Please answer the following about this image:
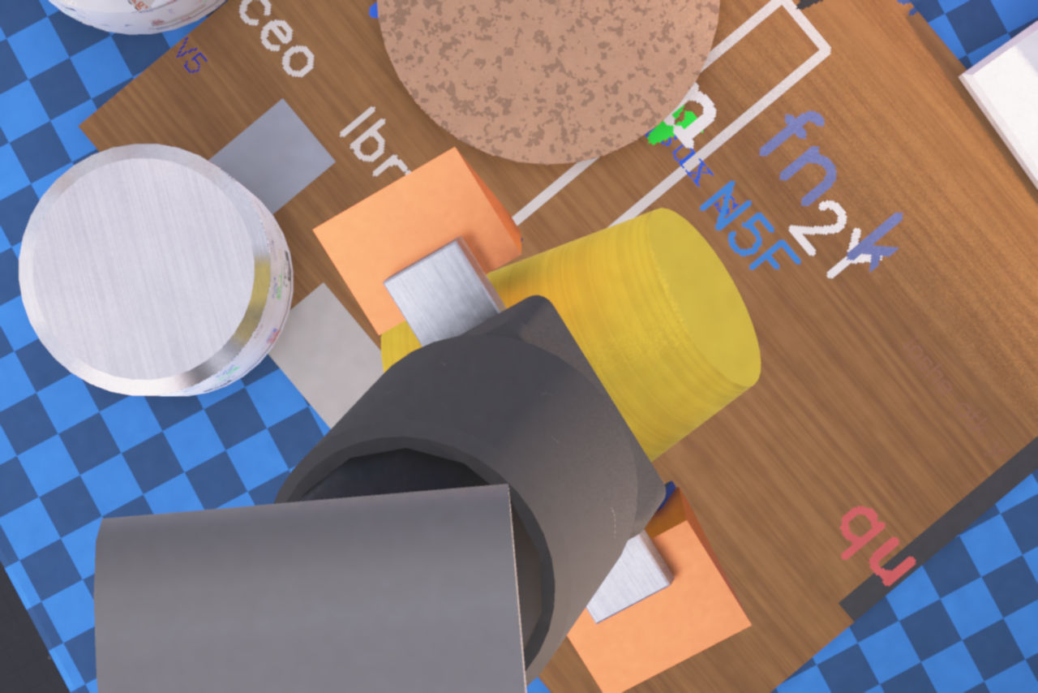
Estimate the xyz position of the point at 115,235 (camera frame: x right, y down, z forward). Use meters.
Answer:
(-0.105, -0.029, 1.122)

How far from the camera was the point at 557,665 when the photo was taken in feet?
4.08

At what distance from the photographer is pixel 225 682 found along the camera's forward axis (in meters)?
0.87

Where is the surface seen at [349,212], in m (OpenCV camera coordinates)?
(-0.042, -0.033, 1.069)

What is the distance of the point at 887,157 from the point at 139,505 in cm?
23.9

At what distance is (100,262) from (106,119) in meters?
0.13

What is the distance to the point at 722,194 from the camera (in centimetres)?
124.4

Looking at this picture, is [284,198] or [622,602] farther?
[284,198]

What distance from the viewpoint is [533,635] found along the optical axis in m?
0.97

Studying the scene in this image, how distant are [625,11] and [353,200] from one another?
9.6 cm

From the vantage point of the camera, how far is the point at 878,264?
4.081 feet

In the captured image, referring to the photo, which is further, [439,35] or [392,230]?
[439,35]

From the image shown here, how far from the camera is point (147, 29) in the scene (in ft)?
4.02

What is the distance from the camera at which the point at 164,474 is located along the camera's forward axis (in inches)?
48.97

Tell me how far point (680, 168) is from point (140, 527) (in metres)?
0.38

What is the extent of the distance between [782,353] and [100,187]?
226 mm

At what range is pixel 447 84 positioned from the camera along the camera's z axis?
4.069ft

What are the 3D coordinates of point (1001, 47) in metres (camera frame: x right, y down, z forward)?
(0.138, -0.086, 1.231)

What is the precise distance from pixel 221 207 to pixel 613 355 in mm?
113

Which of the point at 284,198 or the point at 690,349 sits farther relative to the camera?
the point at 284,198

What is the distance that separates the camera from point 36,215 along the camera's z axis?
3.689ft
